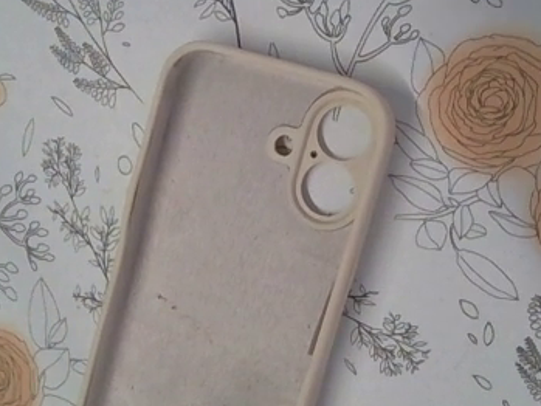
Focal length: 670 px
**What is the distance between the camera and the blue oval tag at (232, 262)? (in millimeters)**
Not visible

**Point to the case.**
(233, 295)

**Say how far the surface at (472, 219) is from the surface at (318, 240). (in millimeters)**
46

